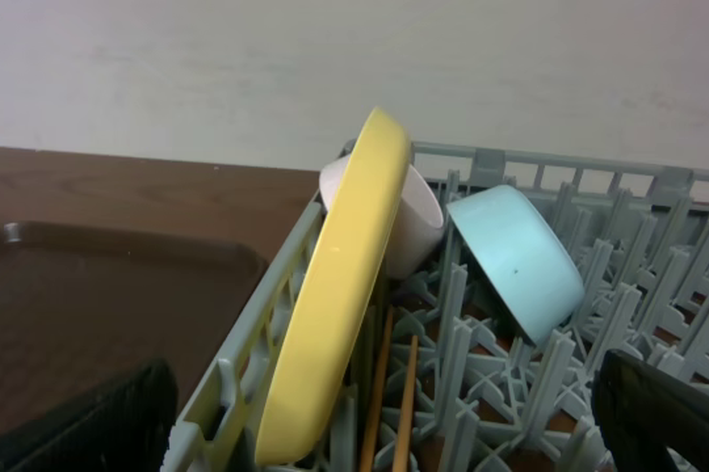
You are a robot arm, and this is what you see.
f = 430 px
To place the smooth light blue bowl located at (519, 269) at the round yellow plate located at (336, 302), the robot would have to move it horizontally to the left in the image.
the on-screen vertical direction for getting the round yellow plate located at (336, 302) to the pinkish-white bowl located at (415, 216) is up
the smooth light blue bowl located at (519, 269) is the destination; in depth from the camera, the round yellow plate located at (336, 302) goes farther
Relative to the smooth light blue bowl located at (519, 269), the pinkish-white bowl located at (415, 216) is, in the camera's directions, 0.057 m left, 0.035 m up and 0.069 m forward.
